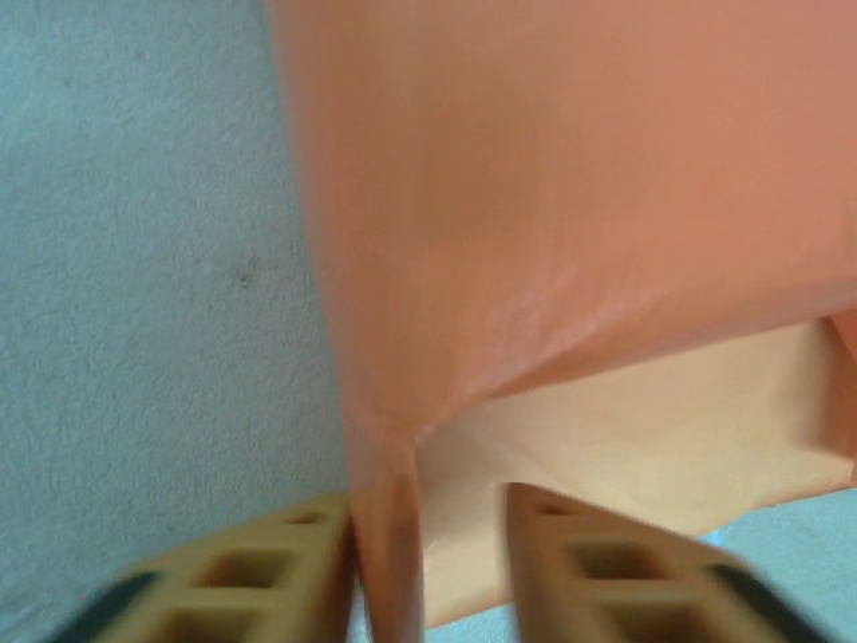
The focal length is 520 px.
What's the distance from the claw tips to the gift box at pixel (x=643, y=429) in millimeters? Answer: Around 60 mm.
